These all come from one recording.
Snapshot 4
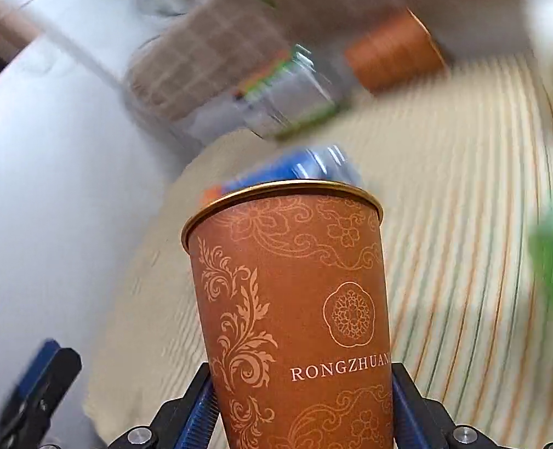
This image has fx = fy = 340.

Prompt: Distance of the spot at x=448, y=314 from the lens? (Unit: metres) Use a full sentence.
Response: In this image, the depth of the spot at x=448, y=314 is roughly 0.162 m.

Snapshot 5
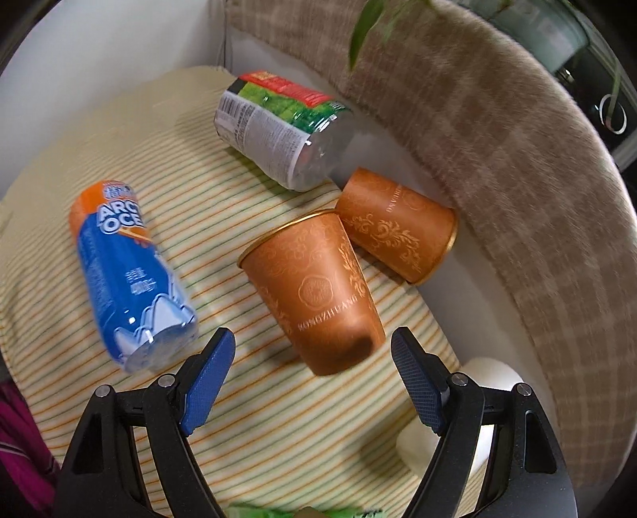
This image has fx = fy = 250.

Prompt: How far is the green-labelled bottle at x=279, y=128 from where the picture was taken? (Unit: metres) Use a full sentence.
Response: Looking through the camera, the green-labelled bottle at x=279, y=128 is about 0.143 m away.

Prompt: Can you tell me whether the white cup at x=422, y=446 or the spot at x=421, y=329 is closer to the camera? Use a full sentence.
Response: In the comparison between the white cup at x=422, y=446 and the spot at x=421, y=329, the closer to the camera is the white cup at x=422, y=446.

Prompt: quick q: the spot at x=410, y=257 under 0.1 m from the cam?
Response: no

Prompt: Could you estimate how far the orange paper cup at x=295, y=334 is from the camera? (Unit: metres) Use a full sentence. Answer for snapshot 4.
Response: In camera coordinates, the orange paper cup at x=295, y=334 has a depth of 0.081 m.

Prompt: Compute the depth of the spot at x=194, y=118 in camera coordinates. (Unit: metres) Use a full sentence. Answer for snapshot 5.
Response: The spot at x=194, y=118 lies at roughly 0.218 m from the camera.

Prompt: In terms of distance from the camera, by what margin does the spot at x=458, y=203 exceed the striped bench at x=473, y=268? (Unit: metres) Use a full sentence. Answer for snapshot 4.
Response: The spot at x=458, y=203 is more remote from the camera than the striped bench at x=473, y=268 by 0.032 m.

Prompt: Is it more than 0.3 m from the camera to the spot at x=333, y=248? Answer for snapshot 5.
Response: no

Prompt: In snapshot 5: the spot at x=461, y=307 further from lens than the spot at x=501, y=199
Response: yes

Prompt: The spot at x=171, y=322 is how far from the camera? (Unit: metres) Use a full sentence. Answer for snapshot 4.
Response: The camera depth at the spot at x=171, y=322 is 0.326 m.

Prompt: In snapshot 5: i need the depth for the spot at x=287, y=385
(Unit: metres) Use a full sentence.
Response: Seen from the camera, the spot at x=287, y=385 lies at a depth of 0.156 m.

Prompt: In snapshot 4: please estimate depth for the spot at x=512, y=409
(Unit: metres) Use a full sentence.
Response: From the lens, the spot at x=512, y=409 is about 0.110 m away.

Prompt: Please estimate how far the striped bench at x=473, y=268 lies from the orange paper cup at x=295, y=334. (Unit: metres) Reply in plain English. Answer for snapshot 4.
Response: Straight-line distance, the striped bench at x=473, y=268 to the orange paper cup at x=295, y=334: 0.137 m.

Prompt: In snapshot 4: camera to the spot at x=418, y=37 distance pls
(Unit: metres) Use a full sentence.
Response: The spot at x=418, y=37 is at a depth of 0.253 m.

